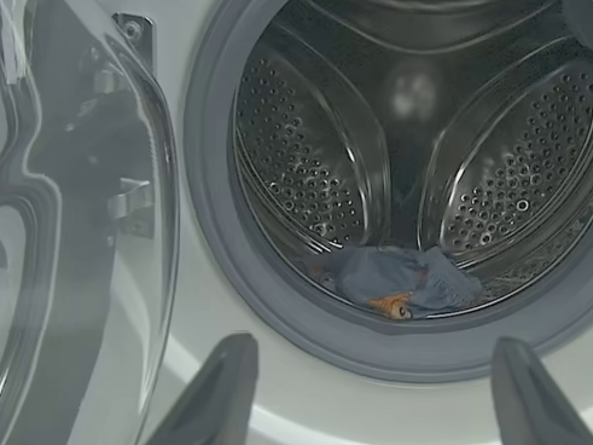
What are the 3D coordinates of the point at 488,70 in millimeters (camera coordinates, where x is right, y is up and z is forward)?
(231, 185, 716)

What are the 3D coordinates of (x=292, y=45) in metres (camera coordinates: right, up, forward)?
(-0.003, 0.209, 0.739)

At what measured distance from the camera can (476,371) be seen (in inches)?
18.21

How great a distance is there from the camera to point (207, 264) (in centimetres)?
46.5

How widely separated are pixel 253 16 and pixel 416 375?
0.965 feet

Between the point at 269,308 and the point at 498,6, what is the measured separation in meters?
0.458

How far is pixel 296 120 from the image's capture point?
774 mm

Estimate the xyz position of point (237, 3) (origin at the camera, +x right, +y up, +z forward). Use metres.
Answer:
(-0.035, 0.133, 0.385)

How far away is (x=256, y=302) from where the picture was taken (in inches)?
18.47

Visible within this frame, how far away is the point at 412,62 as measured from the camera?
0.730 m

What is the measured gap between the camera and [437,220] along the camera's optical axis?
2.574 ft

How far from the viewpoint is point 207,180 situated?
43.5cm

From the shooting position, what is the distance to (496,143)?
29.24 inches

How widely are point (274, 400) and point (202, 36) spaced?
292 millimetres

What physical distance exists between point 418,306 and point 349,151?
0.300 meters

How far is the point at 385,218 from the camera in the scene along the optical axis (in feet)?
2.671
